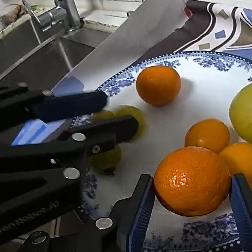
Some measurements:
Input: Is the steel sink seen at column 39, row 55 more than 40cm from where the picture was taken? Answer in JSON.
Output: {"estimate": true}
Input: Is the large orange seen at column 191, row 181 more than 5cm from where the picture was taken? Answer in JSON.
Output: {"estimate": true}
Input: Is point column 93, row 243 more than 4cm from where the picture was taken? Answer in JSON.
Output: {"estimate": true}
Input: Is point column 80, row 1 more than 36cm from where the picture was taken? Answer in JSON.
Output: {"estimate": true}
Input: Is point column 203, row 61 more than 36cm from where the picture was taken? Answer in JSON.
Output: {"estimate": false}
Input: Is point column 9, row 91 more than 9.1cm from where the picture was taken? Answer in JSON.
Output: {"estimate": true}
